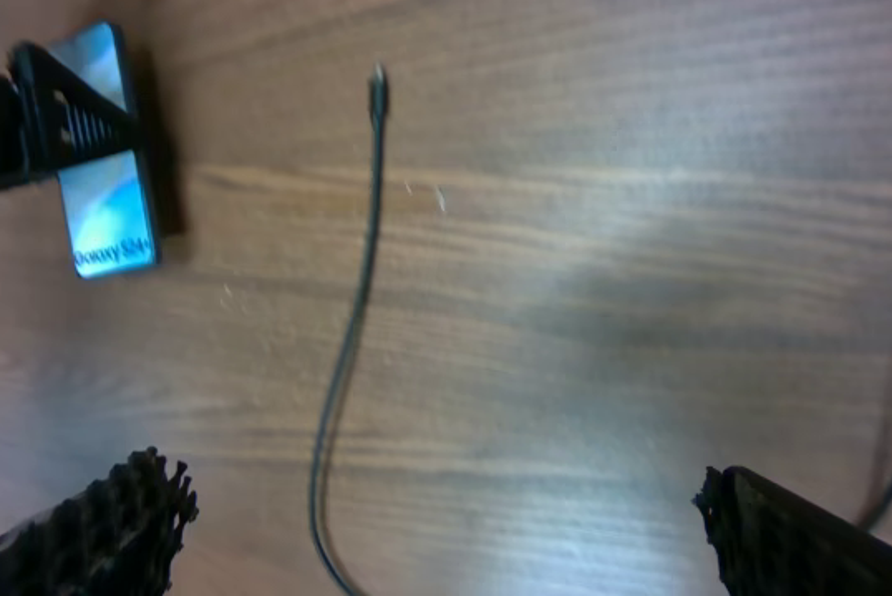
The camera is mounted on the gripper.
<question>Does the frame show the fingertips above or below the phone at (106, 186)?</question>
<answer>below</answer>
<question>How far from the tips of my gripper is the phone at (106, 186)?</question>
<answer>roughly 0.351 m</answer>
